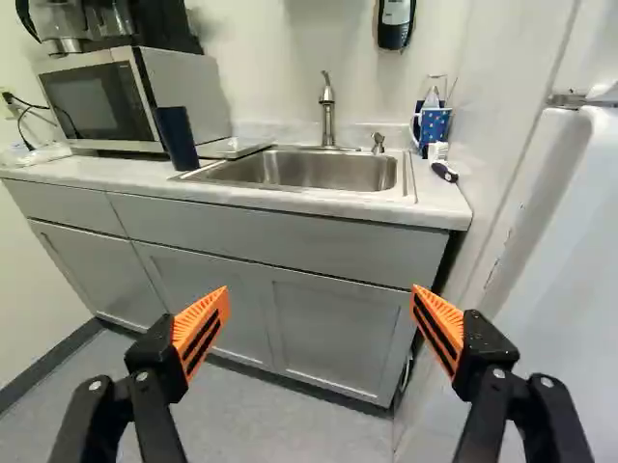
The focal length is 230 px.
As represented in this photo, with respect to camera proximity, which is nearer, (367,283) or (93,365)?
(367,283)

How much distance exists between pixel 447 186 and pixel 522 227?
27.4cm

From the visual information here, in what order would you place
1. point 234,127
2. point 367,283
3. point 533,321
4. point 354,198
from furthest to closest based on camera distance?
point 234,127, point 367,283, point 354,198, point 533,321

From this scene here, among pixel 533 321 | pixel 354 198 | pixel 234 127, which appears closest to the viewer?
pixel 533 321

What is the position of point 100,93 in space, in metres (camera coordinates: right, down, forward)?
(-0.687, -0.469, 0.693)

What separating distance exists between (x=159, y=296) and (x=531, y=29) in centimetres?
117.5

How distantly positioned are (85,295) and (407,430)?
4.676ft

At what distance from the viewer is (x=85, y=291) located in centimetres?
102.7

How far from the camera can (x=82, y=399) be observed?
0.300ft

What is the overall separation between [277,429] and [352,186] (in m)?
0.900

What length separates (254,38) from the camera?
866mm

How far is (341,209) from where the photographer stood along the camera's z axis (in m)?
0.463

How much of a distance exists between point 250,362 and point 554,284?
0.931m

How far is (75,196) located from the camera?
0.685m

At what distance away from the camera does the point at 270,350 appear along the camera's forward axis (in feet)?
2.747

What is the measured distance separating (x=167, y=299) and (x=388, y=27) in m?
1.188

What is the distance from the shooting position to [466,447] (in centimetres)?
7.8

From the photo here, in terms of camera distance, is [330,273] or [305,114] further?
[305,114]

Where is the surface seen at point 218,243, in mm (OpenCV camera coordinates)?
(-272, 5, 621)

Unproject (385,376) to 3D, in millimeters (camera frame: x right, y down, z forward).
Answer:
(207, 420, 708)

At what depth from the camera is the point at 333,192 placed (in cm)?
49.5

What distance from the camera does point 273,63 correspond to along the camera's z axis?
2.934ft

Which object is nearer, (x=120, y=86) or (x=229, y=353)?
(x=120, y=86)
